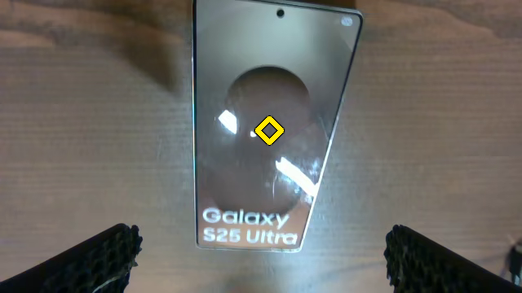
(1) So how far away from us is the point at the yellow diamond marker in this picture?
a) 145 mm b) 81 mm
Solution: a
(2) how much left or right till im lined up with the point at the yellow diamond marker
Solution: right 4 mm
